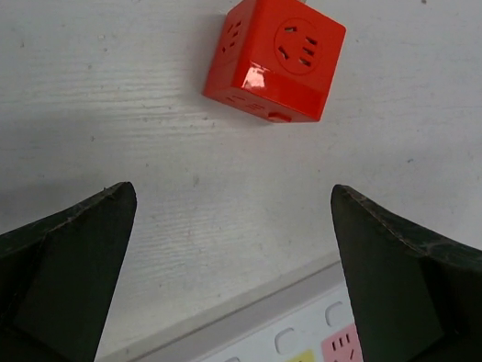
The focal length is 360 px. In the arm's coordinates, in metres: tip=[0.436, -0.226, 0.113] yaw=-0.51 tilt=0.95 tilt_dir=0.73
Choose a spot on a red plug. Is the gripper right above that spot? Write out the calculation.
Red plug: at (279, 48)
Where the gripper would land: (176, 176)
Offset right in the picture ≈ 0.042 m
Offset up in the picture ≈ 0.073 m
Picture right, in the arm's axes = (cos(yaw), sin(yaw)) = (cos(-0.51), sin(-0.51)) = (0.873, -0.488)
Picture up, in the arm's axes = (-sin(yaw), cos(yaw)) = (0.488, 0.873)
Move = offset right * picture right + offset up * picture up = 0.042 * (0.873, -0.488) + 0.073 * (0.488, 0.873) = (0.072, 0.043) m
Target = tip + move = (0.436, -0.226) + (0.072, 0.043) = (0.508, -0.183) m
Length of the move = sqrt(0.072^2 + 0.043^2) = 0.084 m
Lined up (within 0.02 m)? 0.084 >= 0.02, so no
